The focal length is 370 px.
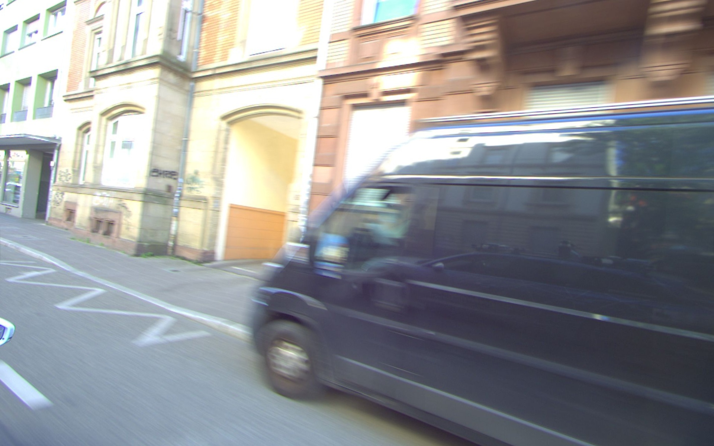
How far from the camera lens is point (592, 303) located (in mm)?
2023

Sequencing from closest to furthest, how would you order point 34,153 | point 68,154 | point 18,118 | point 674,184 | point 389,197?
point 674,184, point 389,197, point 68,154, point 34,153, point 18,118

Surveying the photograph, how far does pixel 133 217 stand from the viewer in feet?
32.5

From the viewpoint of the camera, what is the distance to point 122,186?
1102cm

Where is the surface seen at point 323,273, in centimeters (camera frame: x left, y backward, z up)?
(30, -309, -33)

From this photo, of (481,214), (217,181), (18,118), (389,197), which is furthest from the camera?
(18,118)

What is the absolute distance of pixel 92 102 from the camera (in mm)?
13903

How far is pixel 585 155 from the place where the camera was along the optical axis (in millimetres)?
2096

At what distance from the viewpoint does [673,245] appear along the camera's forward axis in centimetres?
185

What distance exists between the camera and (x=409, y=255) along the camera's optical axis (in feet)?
8.54

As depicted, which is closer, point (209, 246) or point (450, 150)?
point (450, 150)

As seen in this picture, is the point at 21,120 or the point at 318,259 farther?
the point at 21,120

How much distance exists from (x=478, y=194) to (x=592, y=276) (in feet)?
2.59

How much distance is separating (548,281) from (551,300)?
108 millimetres

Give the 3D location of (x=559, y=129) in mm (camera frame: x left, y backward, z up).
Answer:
(-1207, -2209, 601)

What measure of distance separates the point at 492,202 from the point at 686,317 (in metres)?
1.11

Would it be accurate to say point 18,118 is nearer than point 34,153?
No

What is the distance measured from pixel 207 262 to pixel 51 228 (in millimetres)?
9342

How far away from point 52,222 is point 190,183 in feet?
37.9

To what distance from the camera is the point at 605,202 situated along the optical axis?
2.03 meters

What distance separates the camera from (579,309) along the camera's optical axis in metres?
2.04

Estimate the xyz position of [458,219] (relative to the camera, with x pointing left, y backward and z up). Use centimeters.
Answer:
(-67, -247, 8)

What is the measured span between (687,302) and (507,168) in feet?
3.62
